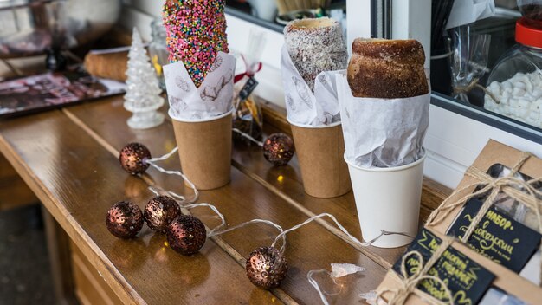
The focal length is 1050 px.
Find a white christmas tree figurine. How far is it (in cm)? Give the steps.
Pixel: (142, 87)
Opposite edges: (134, 28), (146, 127)
Apparent span = sqrt((146 - 134)^2 + (127 - 28)^2) = 100 px
Physical span ≈ 14.5 cm
Depth = focal length * physical span / apparent span = 1050 * 14.5 / 100 = 152.2 cm
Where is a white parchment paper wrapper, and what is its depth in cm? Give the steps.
Pixel: (382, 127)
Opposite edges: (340, 111), (422, 142)
Apparent span = sqrt((422 - 340)^2 + (142 - 111)^2) = 88 px
Physical span ≈ 8.9 cm
Depth = focal length * physical span / apparent span = 1050 * 8.9 / 88 = 106.2 cm
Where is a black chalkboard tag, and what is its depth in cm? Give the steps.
Pixel: (497, 236)
Opposite edges: (458, 217), (532, 254)
Apparent span = sqrt((532 - 458)^2 + (254 - 217)^2) = 83 px
Physical span ≈ 7.8 cm
Depth = focal length * physical span / apparent span = 1050 * 7.8 / 83 = 98.7 cm
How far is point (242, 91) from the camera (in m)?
1.399
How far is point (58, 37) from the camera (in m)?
1.736
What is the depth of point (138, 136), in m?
1.488
